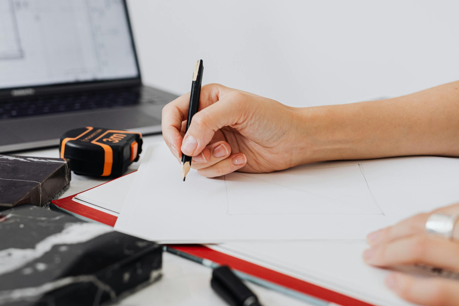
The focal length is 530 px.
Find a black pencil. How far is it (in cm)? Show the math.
Location: (193, 110)
Opposite edges: (183, 181), (199, 59)
Apparent size = sqrt((199 - 183)**2 + (181 - 59)**2) = 123 px
Actual size ~ 9.5 cm
Distance from the camera = focal length * actual size / apparent size = 530 * 9.5 / 123 = 40.9 cm
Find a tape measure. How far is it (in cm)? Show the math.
Location: (100, 150)
Opposite edges: (59, 149), (141, 150)
Apparent size = sqrt((141 - 59)**2 + (150 - 149)**2) = 82 px
Actual size ~ 6.7 cm
Distance from the camera = focal length * actual size / apparent size = 530 * 6.7 / 82 = 43.3 cm
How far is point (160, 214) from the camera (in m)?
0.37
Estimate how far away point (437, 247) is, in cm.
30.5
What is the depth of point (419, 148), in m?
0.47
